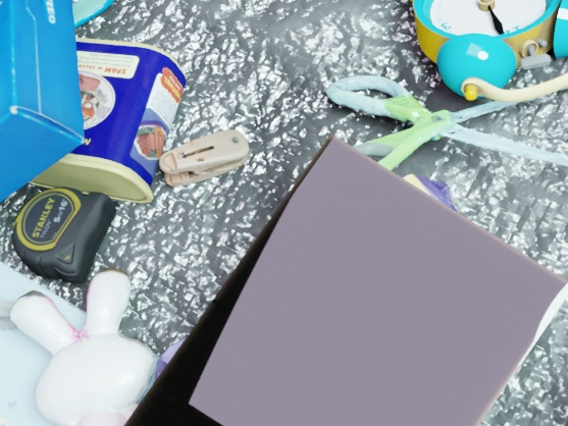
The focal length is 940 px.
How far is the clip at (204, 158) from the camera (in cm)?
60.9
